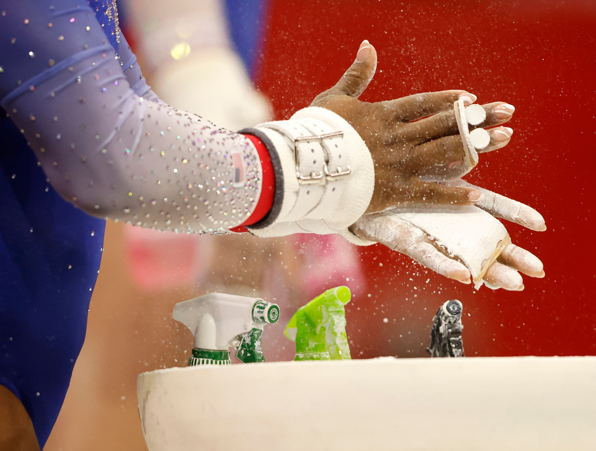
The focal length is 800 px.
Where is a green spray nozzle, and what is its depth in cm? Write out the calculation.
Position in the image: (321, 326)
Edges: (307, 359), (338, 287)
Size in the image = √((338 − 307)² + (359 − 287)²) = 78 px
Actual size ≈ 7.9 cm
Depth = focal length × actual size ÷ size in the image = 800 × 7.9 ÷ 78 = 81.0 cm
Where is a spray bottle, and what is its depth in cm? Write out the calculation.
Position in the image: (225, 326)
Edges: (176, 320), (276, 320)
Size in the image = 276 − 176 = 100 px
Actual size ≈ 10.1 cm
Depth = focal length × actual size ÷ size in the image = 800 × 10.1 ÷ 100 = 80.8 cm
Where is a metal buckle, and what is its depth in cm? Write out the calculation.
Position in the image: (325, 169)
Edges: (316, 135), (318, 182)
Size in the image = √((318 − 316)² + (182 − 135)²) = 47 px
Actual size ≈ 3.5 cm
Depth = focal length × actual size ÷ size in the image = 800 × 3.5 ÷ 47 = 59.6 cm
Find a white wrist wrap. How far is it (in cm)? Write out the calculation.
Position in the image: (320, 175)
Edges: (314, 107), (324, 233)
Size in the image = √((324 − 314)² + (233 − 107)²) = 126 px
Actual size ≈ 9.8 cm
Depth = focal length × actual size ÷ size in the image = 800 × 9.8 ÷ 126 = 62.2 cm
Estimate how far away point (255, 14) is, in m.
0.898
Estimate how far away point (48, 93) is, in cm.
49.9
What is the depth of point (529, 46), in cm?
95.6
